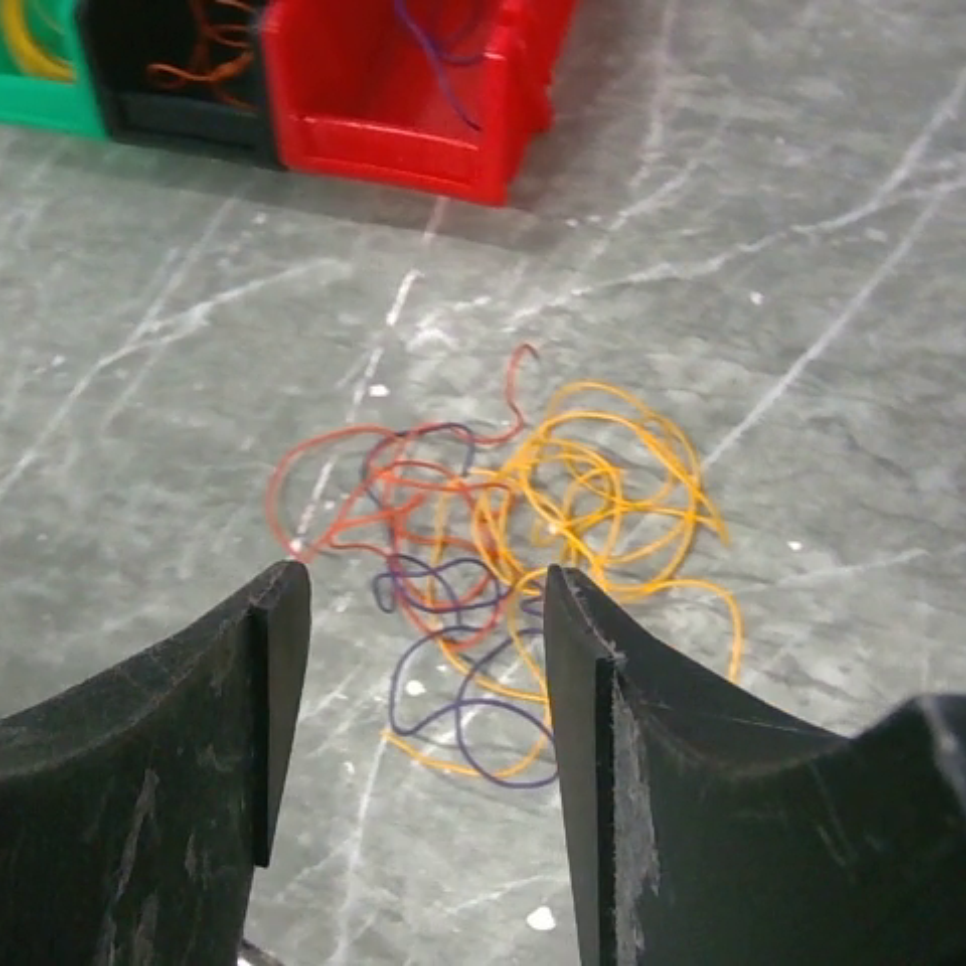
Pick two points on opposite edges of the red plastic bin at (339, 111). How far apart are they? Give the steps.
Real span ~ 13.1 cm
Edge pixels: (270, 102), (548, 102)
Span in the image = 548 - 270 = 278 px
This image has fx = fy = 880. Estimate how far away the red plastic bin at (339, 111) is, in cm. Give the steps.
Distance = focal length * real span / span in the image = 880 * 13.1 / 278 = 41.5 cm
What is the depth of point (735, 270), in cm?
38.3
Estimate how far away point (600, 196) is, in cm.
41.1
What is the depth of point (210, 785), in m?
0.093
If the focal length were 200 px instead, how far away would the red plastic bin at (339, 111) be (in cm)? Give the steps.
Distance = focal length * real span / span in the image = 200 * 13.1 / 278 = 9.4 cm
